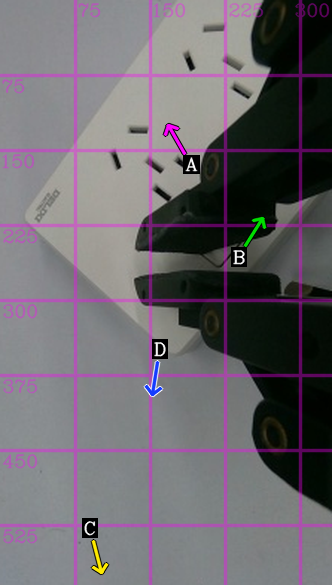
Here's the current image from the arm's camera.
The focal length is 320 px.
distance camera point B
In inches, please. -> 3.0 in
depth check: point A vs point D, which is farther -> Point D
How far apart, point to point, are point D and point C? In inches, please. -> 3.2 in
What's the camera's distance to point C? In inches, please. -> 5.5 in
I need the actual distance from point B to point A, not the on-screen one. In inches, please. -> 2.4 in
